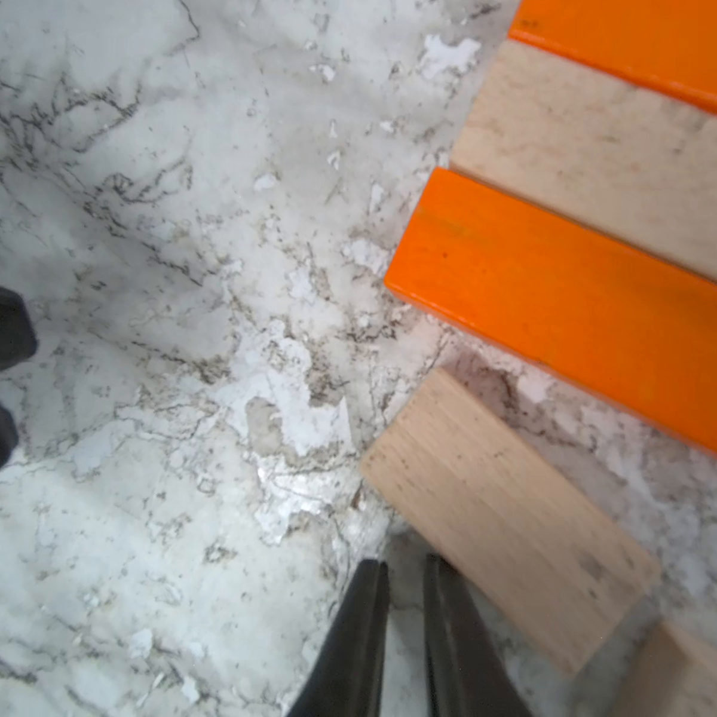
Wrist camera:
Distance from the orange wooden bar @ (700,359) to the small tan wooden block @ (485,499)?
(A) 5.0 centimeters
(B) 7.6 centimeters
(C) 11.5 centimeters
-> A
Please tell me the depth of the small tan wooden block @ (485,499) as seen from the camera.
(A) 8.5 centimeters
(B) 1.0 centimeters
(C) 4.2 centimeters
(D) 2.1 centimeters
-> A
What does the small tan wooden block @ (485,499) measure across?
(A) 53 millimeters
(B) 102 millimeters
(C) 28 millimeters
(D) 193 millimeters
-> C
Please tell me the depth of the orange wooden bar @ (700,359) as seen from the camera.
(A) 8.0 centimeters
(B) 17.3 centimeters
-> A
